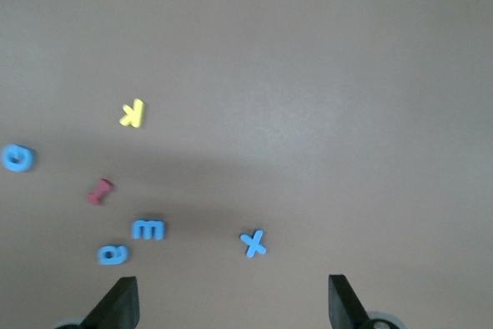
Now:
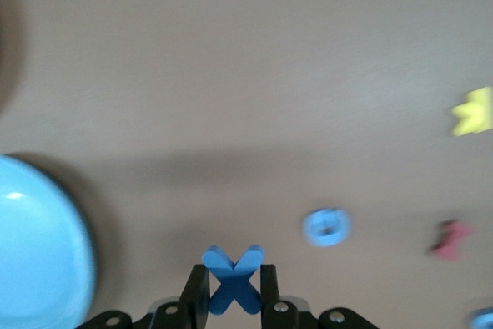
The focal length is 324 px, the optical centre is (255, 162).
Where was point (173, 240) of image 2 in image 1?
out of view
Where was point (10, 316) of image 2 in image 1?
out of view
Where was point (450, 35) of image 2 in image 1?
[132, 61]
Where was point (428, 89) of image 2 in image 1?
[110, 89]
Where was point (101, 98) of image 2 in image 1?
out of view
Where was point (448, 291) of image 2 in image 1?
[89, 226]
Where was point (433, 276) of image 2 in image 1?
[82, 213]
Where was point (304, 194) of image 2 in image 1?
[8, 131]
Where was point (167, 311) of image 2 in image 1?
on the gripper
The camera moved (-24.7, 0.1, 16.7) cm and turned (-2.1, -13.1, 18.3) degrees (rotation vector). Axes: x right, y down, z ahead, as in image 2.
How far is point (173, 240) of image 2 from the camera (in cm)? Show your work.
In image 1: out of view, so can't triangulate
Depth by eye ≈ 29.6 cm
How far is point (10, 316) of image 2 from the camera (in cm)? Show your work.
In image 1: out of view, so can't triangulate
Depth by eye ≈ 31.5 cm
